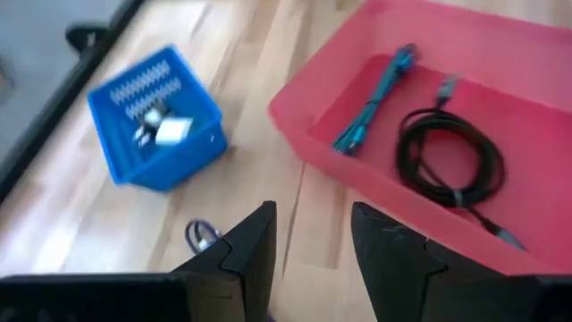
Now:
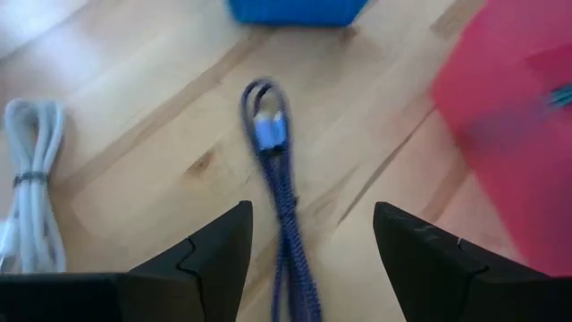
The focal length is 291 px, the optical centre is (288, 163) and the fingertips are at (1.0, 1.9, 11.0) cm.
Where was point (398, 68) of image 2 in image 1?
[270, 155]
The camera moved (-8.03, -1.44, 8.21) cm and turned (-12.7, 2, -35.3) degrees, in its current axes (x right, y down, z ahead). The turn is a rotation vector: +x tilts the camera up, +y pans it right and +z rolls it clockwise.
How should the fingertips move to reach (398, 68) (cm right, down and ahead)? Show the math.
Same point in image 1: (270, 155)
Lens distortion: small
Without the rotation = (270, 155) rotated by (12.7, -2, 35.3) degrees = (288, 80)
Disparity in x = 288 - 398 = -110 px
Pixels from centre = 288 - 288 = 0 px
Depth = (focal length * move right - pixels from centre * move ahead) / disparity = (291 * (-8.03) - 0 * 8.21) / (-110) = (-2336.73 - 0) / (-110) = -2336.73 / (-110) = 21.2 cm
Right of the camera = (x - centre x) * depth / focal length = (398 - 288) * 21.2 / 291 = 8.0 cm
Down from the camera = (y - centre y) * depth / focal length = (68 - 163) * 21.2 / 291 = -6.9 cm
Offset = (right, down, depth) - fingertips = (8.0, -6.9, 21.2) - (1.0, 1.9, 11.0) = (7.0, -8.8, 10.2) cm
Between the fingers? no
